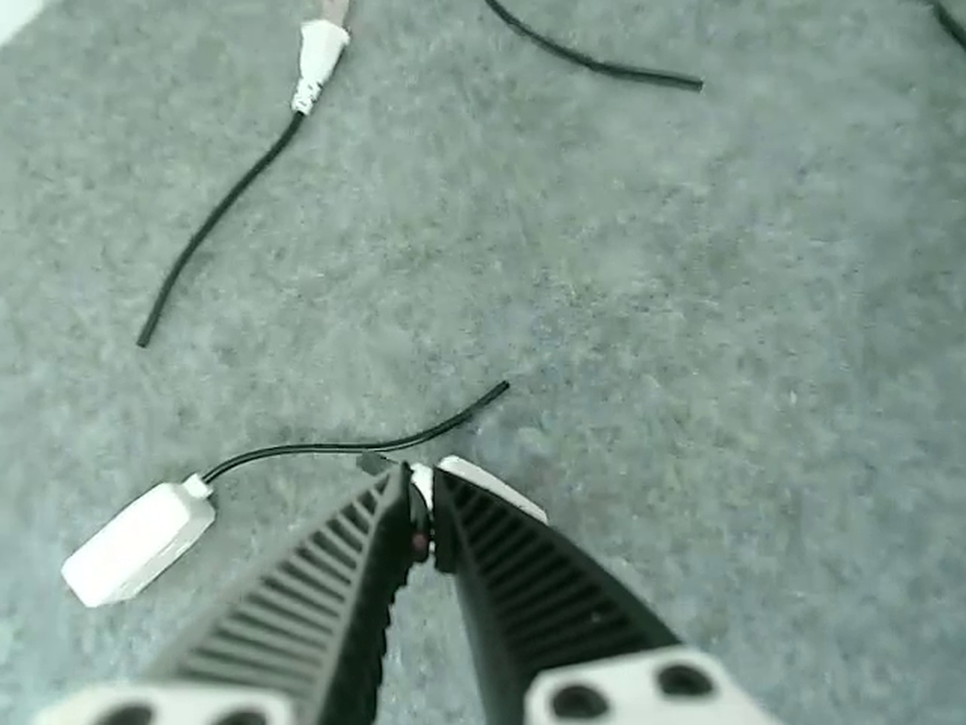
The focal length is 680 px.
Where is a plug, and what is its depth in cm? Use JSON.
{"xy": [159, 524], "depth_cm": 25.6}
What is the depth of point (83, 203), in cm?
32.2
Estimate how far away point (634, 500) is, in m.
0.262
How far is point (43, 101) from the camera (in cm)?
33.8
